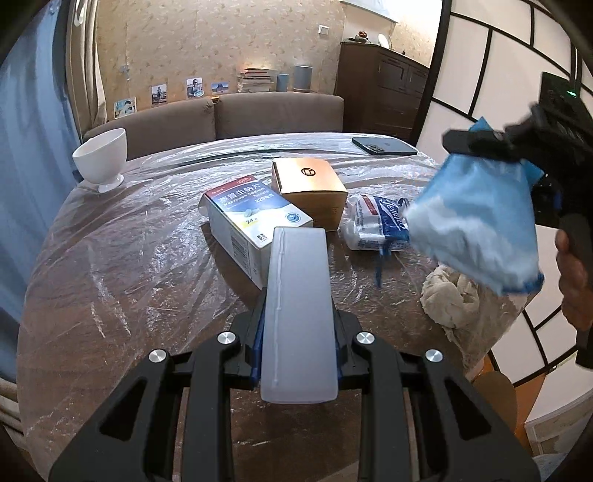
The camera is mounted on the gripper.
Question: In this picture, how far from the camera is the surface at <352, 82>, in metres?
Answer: 1.383 m

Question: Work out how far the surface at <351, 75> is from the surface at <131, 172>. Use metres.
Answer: 1.725 m

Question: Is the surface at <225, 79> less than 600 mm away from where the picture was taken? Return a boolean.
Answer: false

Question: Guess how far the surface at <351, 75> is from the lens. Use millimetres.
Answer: 1357 mm

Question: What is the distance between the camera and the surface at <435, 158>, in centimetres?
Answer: 91.7 cm

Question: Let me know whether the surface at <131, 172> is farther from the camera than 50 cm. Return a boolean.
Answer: false

